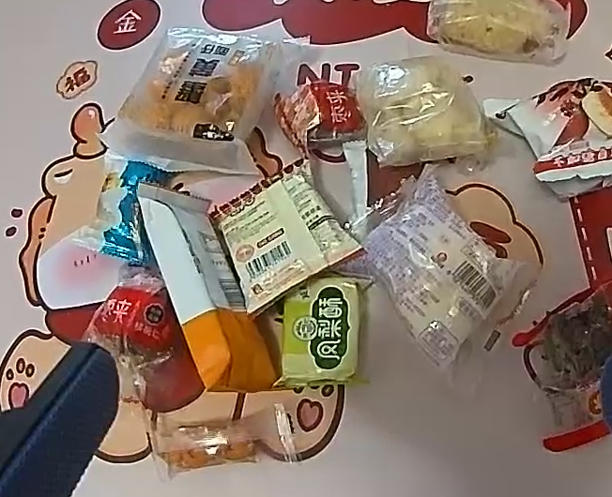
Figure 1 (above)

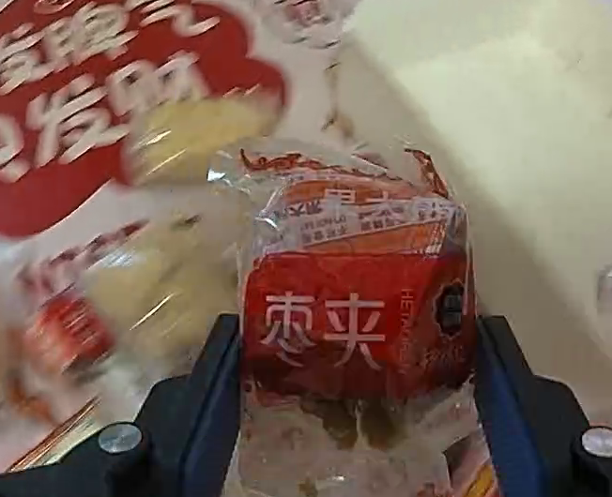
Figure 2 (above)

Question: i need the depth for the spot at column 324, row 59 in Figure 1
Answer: 400 mm.

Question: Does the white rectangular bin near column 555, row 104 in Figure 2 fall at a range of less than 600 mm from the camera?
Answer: Yes.

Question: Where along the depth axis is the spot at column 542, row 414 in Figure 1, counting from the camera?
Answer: 280 mm.

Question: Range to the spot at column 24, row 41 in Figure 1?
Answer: 443 mm.

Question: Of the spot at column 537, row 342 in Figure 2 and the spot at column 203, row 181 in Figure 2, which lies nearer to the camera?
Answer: The spot at column 537, row 342 in Figure 2.

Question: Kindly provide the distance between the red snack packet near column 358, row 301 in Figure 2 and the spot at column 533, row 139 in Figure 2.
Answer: 385 mm.

